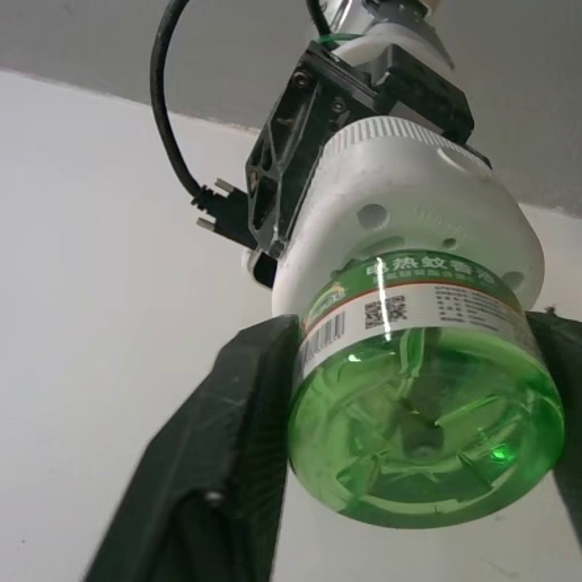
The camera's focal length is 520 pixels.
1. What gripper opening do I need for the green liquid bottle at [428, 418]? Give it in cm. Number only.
3.7
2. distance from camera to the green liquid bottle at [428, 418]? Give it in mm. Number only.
77
